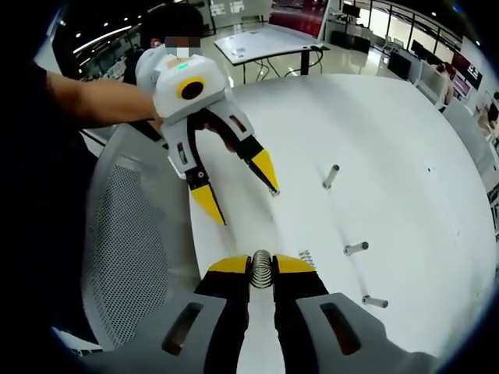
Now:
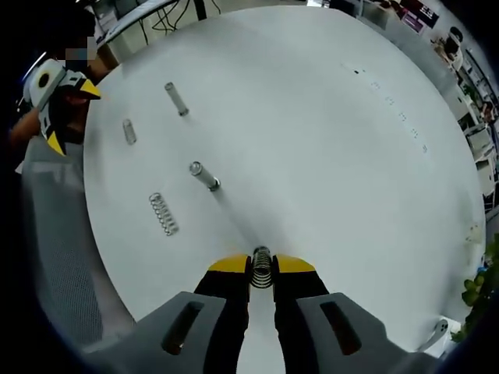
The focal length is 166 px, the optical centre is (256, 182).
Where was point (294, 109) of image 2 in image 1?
[395, 204]
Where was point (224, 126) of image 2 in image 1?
[357, 209]
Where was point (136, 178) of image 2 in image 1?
[281, 231]
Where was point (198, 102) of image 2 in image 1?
[337, 180]
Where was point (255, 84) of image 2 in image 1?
[374, 176]
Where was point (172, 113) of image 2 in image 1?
[316, 182]
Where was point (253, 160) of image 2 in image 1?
[372, 239]
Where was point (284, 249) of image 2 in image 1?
[375, 296]
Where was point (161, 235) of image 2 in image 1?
hidden
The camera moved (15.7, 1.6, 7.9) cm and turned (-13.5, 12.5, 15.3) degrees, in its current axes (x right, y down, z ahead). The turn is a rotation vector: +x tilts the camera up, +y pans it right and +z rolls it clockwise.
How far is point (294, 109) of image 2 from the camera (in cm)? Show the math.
In image 1: (395, 204)
Lens distortion: too large to triangulate
Depth by eye ≈ 20.7 cm
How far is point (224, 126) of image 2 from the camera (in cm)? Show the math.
In image 1: (357, 209)
Lens distortion: too large to triangulate
Depth by eye ≈ 20.0 cm
